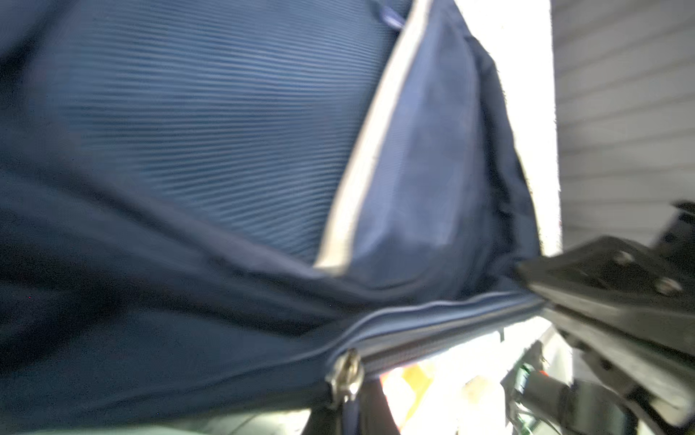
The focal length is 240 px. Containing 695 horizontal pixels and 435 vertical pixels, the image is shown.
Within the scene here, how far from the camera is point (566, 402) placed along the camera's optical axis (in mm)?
377

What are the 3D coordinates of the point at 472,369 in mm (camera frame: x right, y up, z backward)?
(180, -205, -351)

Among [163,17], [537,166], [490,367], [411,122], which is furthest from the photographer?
[537,166]

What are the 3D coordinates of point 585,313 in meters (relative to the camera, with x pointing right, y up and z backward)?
(0.107, -0.040, -0.109)

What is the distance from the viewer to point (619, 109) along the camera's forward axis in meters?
0.489

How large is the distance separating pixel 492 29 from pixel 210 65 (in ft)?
1.521

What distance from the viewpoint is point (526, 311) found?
0.115 m

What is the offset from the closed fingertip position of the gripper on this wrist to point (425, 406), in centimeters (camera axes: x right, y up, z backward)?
(9.6, -16.4, -20.2)

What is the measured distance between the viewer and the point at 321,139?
3.41 inches

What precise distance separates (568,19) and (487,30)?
0.339 meters

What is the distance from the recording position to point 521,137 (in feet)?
1.429

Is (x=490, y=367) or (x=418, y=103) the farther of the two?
(x=490, y=367)

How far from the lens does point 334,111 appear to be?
0.304ft

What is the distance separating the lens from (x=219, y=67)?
0.073m

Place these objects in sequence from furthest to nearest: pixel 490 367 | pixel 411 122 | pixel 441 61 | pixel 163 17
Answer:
pixel 490 367
pixel 441 61
pixel 411 122
pixel 163 17

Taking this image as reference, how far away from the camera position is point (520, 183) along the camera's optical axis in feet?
0.588

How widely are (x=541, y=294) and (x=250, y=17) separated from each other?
0.533ft

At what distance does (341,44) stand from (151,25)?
0.065 metres

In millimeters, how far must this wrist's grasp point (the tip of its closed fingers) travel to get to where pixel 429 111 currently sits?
115

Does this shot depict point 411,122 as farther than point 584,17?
No

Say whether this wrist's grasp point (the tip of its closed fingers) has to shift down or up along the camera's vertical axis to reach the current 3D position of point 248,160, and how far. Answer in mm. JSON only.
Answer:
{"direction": "up", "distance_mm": 66}

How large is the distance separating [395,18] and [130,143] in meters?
0.126

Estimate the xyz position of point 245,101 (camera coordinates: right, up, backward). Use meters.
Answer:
(-0.032, 0.033, -0.075)

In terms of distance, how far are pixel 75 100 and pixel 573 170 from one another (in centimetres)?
77.5

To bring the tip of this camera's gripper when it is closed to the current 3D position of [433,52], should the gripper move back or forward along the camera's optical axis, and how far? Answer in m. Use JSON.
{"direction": "forward", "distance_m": 0.042}

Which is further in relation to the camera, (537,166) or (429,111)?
(537,166)

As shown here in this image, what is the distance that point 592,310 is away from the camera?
10.8 centimetres
